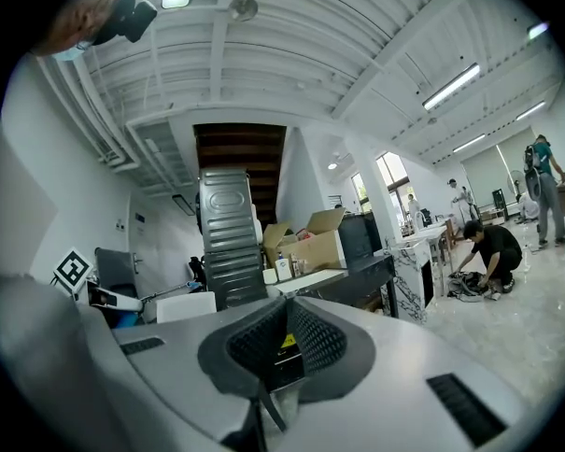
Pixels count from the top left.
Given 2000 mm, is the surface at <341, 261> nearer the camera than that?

Yes.

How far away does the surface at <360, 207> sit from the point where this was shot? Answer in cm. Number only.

418.9

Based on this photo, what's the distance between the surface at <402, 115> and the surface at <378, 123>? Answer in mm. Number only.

547

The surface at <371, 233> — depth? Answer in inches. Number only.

74.2

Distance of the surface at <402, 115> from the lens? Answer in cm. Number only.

182.1

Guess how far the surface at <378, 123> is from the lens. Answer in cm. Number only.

210.3

